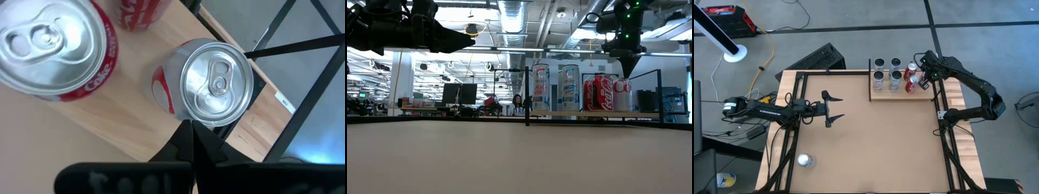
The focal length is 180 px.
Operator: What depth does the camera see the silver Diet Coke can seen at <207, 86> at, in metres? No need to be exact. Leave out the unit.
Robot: 0.14
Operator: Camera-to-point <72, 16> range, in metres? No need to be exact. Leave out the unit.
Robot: 0.08
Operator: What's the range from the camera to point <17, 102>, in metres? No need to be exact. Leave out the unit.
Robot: 0.21
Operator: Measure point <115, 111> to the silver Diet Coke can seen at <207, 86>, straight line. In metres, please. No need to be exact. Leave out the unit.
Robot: 0.14
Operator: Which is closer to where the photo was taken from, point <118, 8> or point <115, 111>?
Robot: point <118, 8>
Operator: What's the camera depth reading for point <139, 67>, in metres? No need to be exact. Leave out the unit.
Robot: 0.21
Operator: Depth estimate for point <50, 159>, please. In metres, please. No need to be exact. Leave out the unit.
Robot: 0.22
